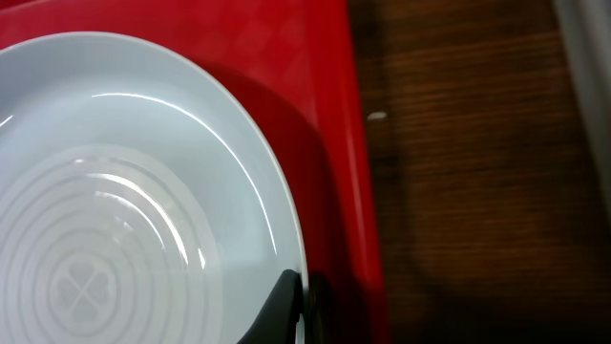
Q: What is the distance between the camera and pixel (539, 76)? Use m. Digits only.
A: 0.102
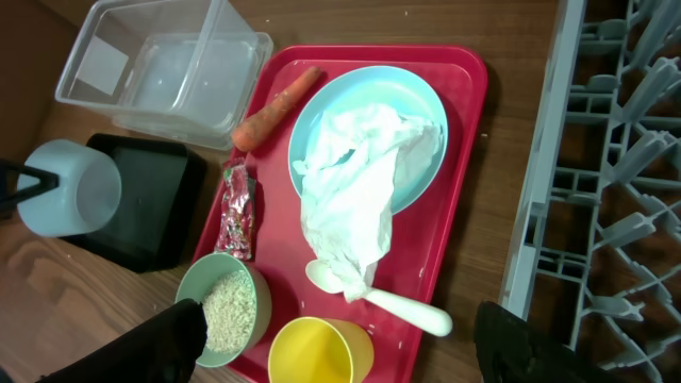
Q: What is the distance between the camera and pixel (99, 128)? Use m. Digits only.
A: 0.666
